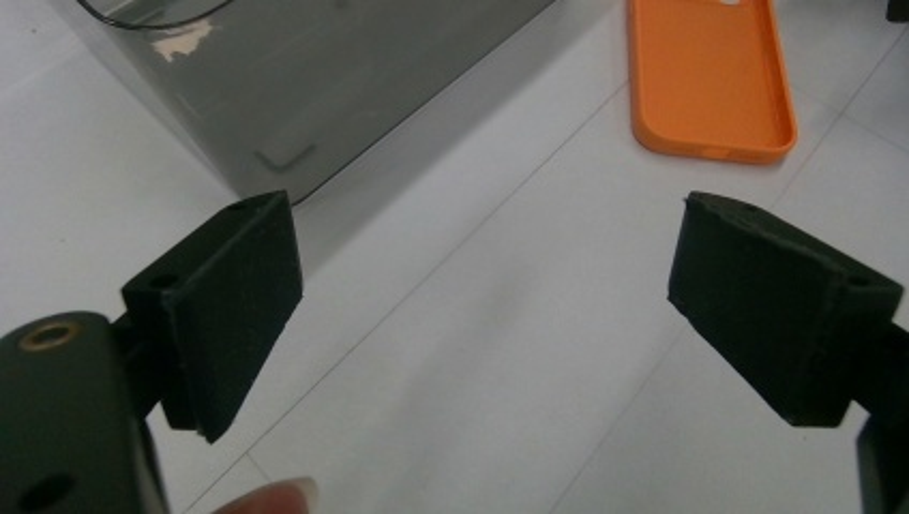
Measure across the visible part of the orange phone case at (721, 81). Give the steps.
Real span ≈ 8.0 cm
Edges: (631, 81), (785, 81)
Apparent span = 785 − 631 = 154 px
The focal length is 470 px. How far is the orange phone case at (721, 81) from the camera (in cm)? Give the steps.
Depth = focal length × real span ÷ apparent span = 470 × 8.0 ÷ 154 = 24.4 cm
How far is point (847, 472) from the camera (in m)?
0.169
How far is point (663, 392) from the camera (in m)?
0.178
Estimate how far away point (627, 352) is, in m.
0.183
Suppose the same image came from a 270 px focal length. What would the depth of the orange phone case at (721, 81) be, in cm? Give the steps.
Depth = focal length × real span ÷ apparent span = 270 × 8.0 ÷ 154 = 14.0 cm
